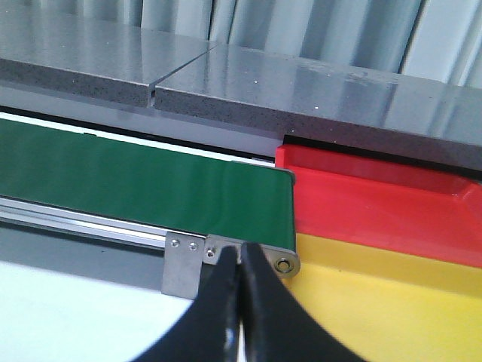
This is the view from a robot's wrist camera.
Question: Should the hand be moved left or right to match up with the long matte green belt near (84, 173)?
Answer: Left.

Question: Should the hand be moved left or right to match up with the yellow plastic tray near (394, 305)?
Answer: Right.

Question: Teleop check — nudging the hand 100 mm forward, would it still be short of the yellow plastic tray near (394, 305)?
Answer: Yes.

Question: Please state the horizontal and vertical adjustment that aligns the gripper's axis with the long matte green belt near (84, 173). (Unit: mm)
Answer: Left 158 mm; down 60 mm.

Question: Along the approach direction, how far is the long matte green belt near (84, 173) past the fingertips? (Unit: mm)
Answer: About 248 mm.

